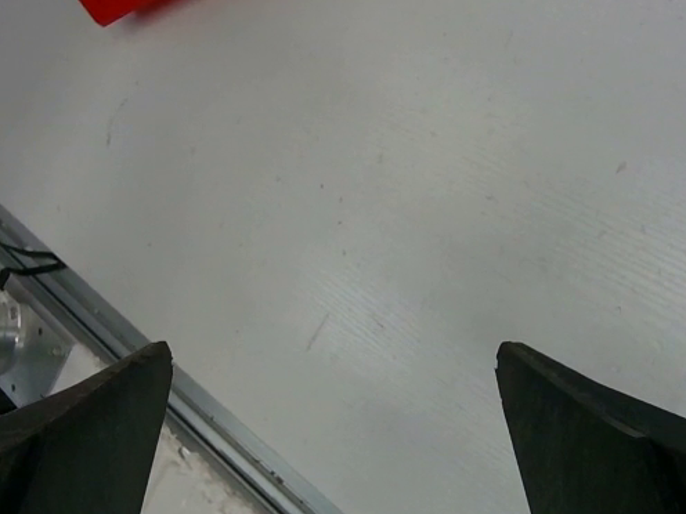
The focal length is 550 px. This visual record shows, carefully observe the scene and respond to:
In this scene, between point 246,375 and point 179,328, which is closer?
point 246,375

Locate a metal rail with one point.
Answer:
[197,408]

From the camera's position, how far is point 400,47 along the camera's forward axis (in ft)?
1.186

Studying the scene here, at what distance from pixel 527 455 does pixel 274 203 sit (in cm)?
29.3

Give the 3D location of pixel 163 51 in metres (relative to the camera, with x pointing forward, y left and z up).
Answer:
(0.452, 0.149, 0.170)

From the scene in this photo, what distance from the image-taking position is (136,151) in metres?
0.454

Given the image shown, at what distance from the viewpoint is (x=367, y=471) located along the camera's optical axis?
34.0 centimetres

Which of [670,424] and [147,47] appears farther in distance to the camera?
[147,47]

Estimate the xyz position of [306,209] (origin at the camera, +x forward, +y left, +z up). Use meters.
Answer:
(0.378, 0.025, 0.033)

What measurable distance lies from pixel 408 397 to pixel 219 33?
311 millimetres

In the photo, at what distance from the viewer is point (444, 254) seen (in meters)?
0.334

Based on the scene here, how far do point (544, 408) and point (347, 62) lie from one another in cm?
31.3

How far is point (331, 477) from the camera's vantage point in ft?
1.147

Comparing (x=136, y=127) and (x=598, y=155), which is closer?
(x=598, y=155)

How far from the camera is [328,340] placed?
1.183 ft

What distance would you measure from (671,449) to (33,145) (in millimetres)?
571

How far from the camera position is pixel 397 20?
0.365 m

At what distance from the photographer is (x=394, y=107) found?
1.176 feet
